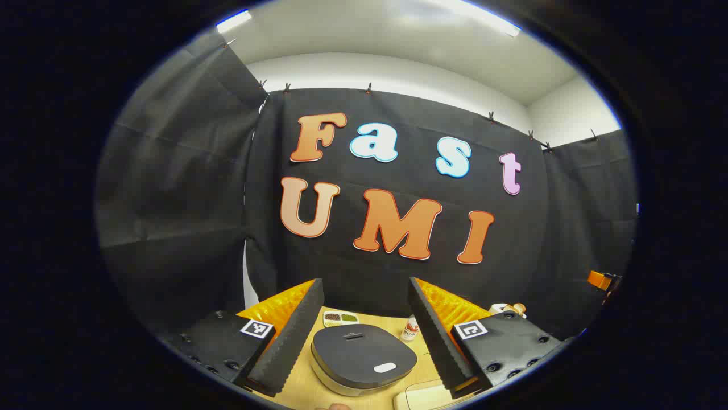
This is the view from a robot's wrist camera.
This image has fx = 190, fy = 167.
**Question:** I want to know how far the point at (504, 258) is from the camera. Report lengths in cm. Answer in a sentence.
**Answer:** The z-distance from the camera to the point at (504, 258) is 74.3 cm.

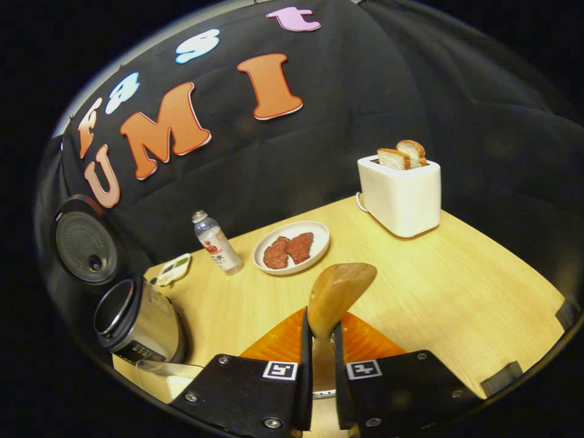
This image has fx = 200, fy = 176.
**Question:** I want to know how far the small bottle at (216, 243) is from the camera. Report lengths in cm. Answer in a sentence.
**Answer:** The z-distance from the camera to the small bottle at (216, 243) is 44.9 cm.

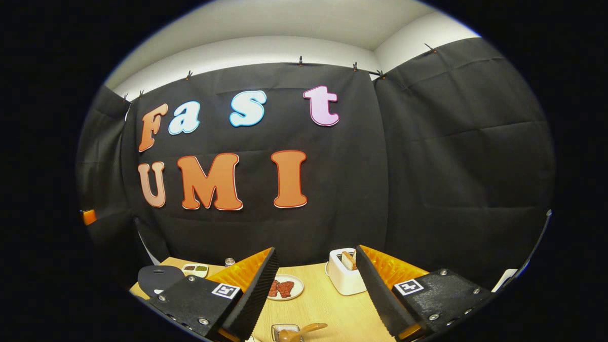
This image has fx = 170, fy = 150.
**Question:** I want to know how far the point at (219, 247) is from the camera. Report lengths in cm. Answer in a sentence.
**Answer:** The z-distance from the camera to the point at (219, 247) is 71.1 cm.

